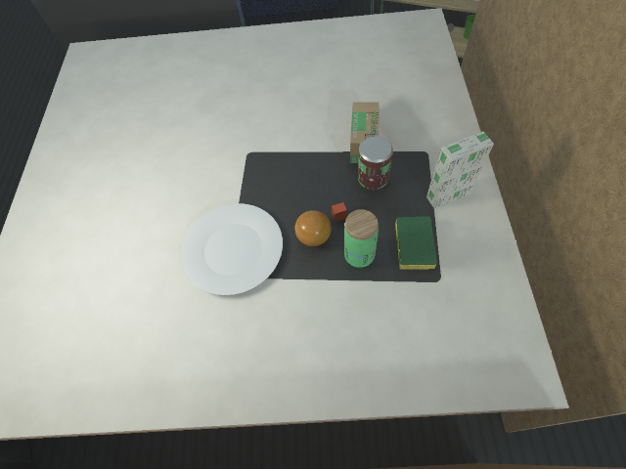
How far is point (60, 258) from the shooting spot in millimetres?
950

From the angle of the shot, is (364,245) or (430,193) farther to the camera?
(430,193)

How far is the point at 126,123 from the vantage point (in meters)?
1.142

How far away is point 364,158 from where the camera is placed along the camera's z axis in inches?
35.06

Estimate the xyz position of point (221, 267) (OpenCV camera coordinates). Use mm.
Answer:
(-200, 72, 904)

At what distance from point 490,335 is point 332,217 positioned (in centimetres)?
41.0

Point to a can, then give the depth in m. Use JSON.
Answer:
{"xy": [375, 162], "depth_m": 0.884}

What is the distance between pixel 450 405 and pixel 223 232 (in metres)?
0.587

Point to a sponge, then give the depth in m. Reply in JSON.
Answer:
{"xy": [416, 242], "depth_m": 0.871}

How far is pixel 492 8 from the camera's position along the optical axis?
1.198 metres

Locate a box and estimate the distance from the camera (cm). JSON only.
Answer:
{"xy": [363, 125], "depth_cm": 97.7}

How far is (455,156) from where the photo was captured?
2.595 feet

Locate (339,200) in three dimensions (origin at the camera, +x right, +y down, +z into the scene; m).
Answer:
(0.063, -0.079, 0.970)

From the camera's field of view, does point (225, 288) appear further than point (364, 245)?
Yes

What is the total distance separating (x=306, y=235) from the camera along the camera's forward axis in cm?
86.5

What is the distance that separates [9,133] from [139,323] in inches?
75.33

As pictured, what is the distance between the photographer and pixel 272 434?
4.535ft

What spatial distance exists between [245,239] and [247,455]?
83.5cm

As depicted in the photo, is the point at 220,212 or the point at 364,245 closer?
the point at 364,245

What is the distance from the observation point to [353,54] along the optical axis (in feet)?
3.979
